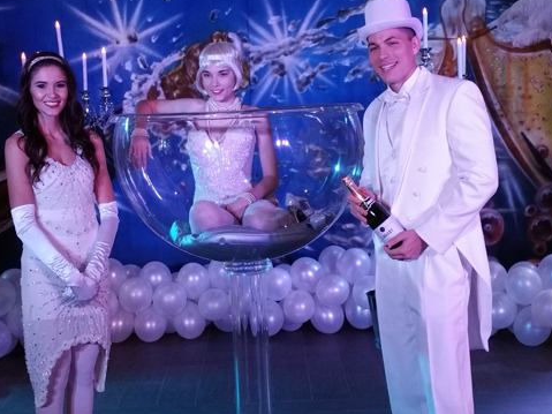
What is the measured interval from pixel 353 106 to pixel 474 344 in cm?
102

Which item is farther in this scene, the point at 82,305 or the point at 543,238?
the point at 543,238

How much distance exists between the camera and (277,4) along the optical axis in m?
6.41

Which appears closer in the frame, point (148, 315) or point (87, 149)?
point (87, 149)

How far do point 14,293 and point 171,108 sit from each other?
2355 mm

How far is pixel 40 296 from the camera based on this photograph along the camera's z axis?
312 cm

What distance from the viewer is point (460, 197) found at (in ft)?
9.04

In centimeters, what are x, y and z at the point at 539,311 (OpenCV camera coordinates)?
(166, 66, 515)

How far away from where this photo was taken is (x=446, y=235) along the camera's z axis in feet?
9.10

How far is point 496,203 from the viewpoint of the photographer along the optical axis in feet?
21.5

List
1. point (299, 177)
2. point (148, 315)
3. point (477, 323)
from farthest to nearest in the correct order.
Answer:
point (148, 315)
point (477, 323)
point (299, 177)

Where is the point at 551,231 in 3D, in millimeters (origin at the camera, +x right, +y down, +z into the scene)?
(2208, 193, 6550)

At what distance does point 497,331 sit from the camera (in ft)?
19.1

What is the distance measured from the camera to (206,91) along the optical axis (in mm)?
3113

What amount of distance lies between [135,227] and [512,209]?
304 centimetres

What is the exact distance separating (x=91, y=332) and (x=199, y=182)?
1.06 metres

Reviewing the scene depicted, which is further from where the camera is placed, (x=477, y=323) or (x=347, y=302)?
(x=347, y=302)

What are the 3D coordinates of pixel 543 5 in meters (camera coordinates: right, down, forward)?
(1.86, -1.41, 5.66)

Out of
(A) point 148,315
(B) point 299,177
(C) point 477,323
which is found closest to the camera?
(B) point 299,177

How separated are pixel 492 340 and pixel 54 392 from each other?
11.2ft

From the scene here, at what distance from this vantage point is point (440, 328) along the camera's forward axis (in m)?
2.82

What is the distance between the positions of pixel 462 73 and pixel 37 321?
6.58 ft

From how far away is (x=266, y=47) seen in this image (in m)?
6.44
